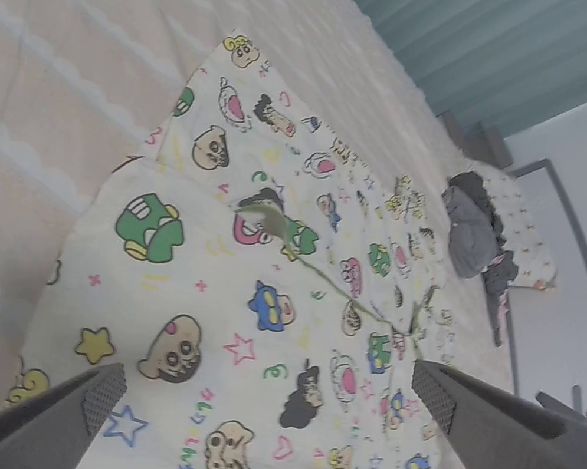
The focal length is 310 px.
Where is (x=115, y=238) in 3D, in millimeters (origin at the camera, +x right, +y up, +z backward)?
(-111, -3, -173)

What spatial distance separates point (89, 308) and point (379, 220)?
40.9 centimetres

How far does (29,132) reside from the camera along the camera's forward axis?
0.15 m

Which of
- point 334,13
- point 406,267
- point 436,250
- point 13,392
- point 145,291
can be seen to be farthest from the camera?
point 334,13

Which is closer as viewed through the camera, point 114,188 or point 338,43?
point 114,188

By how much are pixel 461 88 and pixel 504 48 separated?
33.2 centimetres

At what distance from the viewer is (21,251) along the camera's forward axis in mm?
132

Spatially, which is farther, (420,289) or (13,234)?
(420,289)

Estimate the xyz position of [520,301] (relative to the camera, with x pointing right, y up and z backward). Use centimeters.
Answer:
(105.5, -32.0, -123.3)

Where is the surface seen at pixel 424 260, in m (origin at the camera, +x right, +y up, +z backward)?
(0.248, -0.050, -0.559)

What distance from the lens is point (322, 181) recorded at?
1.241ft

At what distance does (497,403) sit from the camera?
59mm

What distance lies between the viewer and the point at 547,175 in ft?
4.59

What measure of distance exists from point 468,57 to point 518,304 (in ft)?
4.13

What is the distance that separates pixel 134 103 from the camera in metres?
0.21

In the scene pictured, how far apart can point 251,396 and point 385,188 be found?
427mm

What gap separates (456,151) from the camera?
1414 mm

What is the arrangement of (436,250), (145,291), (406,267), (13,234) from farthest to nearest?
(436,250)
(406,267)
(145,291)
(13,234)

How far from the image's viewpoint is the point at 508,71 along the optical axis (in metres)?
1.37

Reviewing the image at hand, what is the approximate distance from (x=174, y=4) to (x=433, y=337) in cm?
64.0

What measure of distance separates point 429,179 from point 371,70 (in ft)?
1.08

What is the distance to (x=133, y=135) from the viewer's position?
0.20 meters

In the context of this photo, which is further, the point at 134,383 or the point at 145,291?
the point at 145,291
